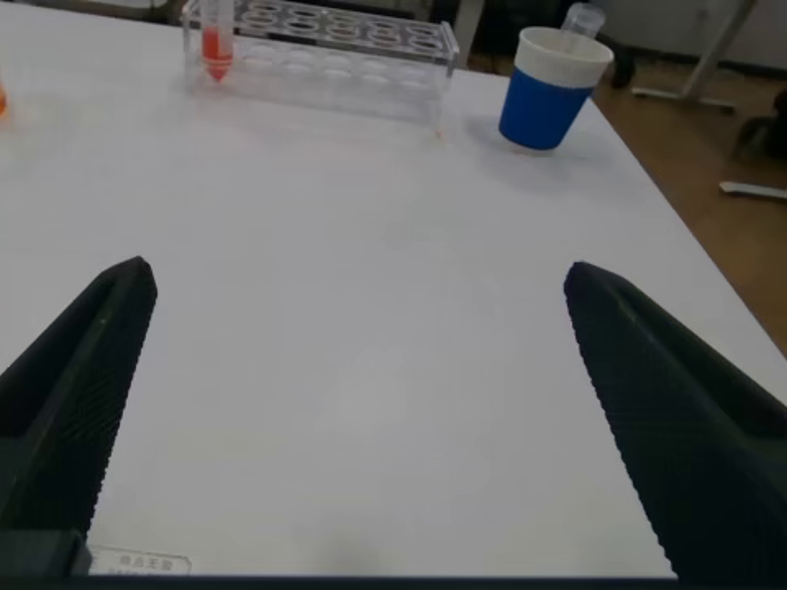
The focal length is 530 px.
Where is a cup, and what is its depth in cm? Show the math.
Pixel: (563, 59)
Edge pixels: (542, 149), (570, 31)
Apparent span = √((570 - 542)² + (149 - 31)²) = 121 px
True span ≈ 10.2 cm
Depth = focal length · true span / apparent span = 530 · 10.2 / 121 = 44.7 cm
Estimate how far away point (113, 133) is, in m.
0.434
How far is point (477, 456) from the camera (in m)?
0.259
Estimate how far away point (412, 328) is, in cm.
31.6
